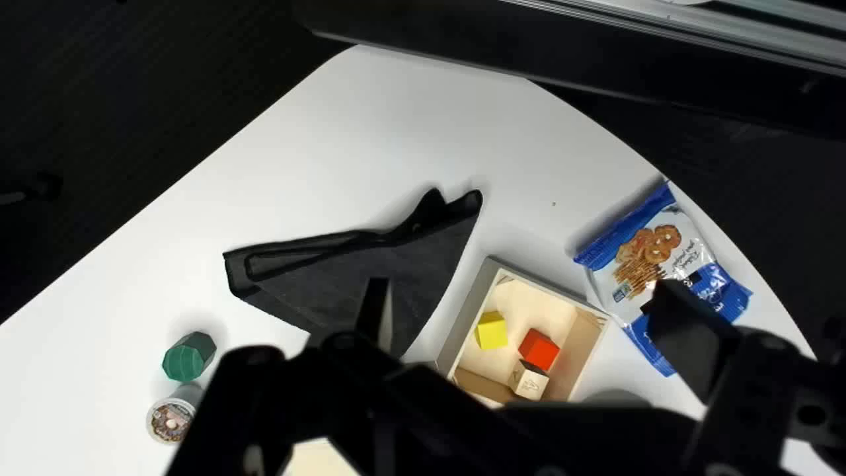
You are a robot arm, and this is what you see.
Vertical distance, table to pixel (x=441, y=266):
23 mm
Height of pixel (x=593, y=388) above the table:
0 mm
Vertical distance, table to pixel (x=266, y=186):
0 mm
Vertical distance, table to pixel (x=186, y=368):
41 mm
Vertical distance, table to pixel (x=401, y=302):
19 mm
